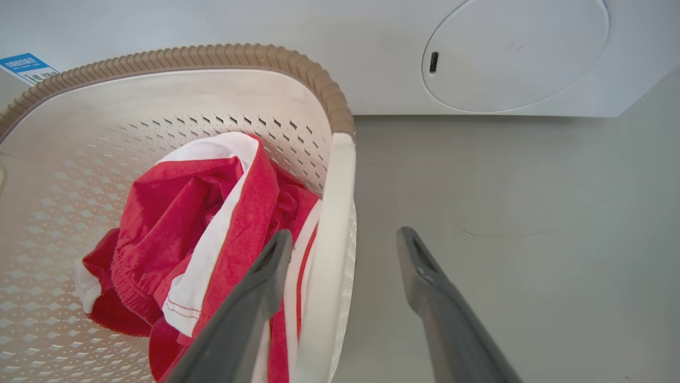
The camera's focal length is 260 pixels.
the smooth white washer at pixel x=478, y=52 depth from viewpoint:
16.5 centimetres.
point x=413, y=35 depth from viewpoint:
16.0 centimetres.
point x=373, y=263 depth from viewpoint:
25.1 centimetres.
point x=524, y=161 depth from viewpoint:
25.3 centimetres.
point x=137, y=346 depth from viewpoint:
22.9 centimetres.
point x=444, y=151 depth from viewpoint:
27.2 centimetres.
